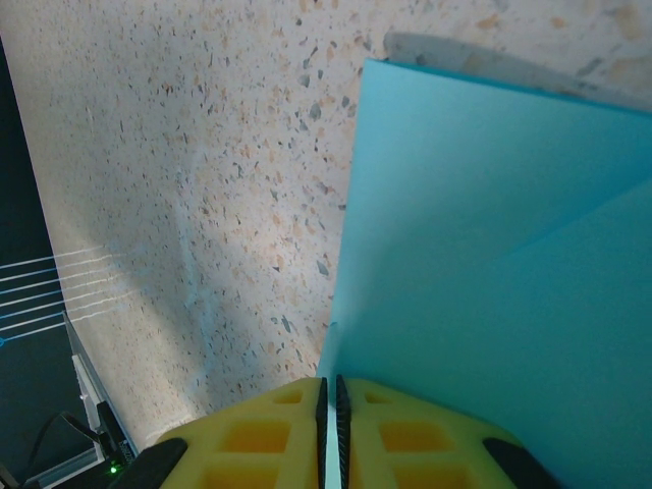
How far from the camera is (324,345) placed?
0.098 meters

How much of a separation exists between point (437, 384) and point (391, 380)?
12 millimetres

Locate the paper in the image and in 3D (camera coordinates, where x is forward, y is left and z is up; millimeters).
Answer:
(489, 256), at (61, -25, -1)

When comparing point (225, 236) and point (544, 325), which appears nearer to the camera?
point (544, 325)

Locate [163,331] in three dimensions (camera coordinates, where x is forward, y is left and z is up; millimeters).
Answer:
(211, 87, -44)

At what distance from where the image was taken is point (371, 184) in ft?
0.245

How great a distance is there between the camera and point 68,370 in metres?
0.638

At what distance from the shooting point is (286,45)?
86 millimetres

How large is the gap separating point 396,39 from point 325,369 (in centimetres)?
7.4

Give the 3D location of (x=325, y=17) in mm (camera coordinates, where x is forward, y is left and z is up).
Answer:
(76, 0, 44)

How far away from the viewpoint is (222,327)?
148 millimetres

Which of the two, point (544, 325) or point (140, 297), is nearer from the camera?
point (544, 325)

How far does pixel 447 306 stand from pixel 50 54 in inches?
12.74

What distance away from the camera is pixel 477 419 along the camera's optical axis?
2.67 inches

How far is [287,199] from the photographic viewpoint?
99mm

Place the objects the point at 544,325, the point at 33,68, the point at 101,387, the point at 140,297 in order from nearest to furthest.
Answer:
1. the point at 544,325
2. the point at 140,297
3. the point at 33,68
4. the point at 101,387

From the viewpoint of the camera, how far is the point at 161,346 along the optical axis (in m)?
0.221

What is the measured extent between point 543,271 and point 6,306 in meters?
0.698
